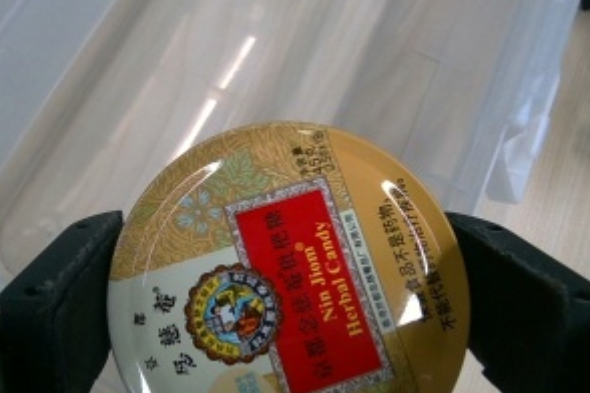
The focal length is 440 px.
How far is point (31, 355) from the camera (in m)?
0.066
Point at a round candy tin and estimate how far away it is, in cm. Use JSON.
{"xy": [291, 313], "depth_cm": 7.8}
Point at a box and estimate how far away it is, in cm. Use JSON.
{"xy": [19, 85], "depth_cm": 24.8}
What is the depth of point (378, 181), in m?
0.082
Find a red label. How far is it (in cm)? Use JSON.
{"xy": [287, 233], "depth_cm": 8.0}
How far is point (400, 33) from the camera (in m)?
0.262
